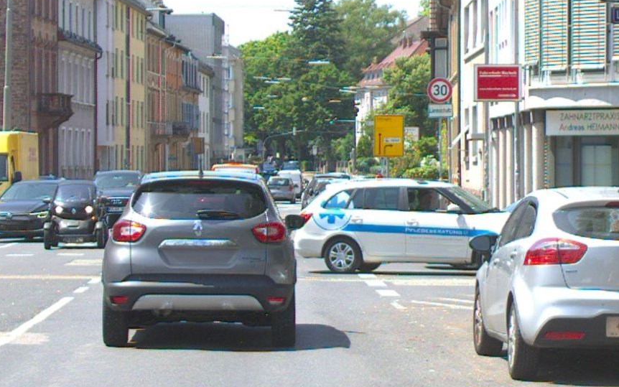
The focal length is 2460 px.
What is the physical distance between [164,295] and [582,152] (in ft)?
101

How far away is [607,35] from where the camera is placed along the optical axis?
160 feet

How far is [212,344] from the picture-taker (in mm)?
22482

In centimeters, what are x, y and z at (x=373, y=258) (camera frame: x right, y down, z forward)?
(101, 103, 3921)

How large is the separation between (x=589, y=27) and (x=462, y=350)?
27.7m

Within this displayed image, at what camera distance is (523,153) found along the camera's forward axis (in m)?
60.7

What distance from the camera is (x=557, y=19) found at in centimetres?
5043

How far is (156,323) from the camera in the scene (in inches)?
860

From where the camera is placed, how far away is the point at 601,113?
50205 millimetres

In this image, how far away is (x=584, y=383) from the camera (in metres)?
18.6

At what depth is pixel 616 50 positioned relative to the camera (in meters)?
48.6

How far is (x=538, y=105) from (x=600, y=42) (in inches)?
184

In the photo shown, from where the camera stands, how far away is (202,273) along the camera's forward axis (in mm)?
21250

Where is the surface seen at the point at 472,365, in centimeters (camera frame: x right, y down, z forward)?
(134, 141, 2033)

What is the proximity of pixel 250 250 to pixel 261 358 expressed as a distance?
989mm

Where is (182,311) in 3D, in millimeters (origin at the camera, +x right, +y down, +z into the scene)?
(-1101, 1008, 21198)
